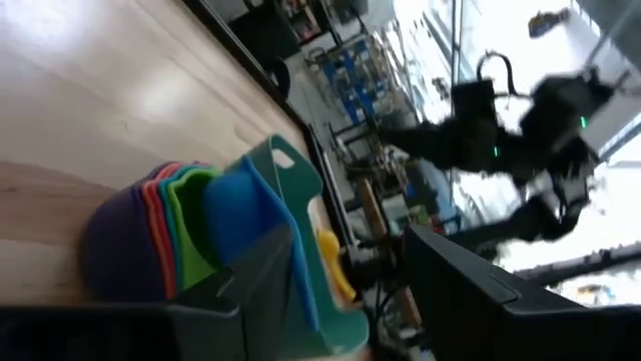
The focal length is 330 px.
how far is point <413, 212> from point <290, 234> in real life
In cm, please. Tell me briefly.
Just about 214.1cm.
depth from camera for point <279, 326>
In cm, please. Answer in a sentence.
It's roughly 8.5cm from the lens.
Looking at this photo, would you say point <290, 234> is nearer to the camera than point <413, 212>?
yes
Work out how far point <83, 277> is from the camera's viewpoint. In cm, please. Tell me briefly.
About 17.4cm.
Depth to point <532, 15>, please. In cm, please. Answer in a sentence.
Point <532, 15> sits about 347.7cm away.
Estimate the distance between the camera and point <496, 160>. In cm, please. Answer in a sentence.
I'd say 39.3cm.
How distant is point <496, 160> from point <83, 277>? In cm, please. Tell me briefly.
Approximately 41.4cm.
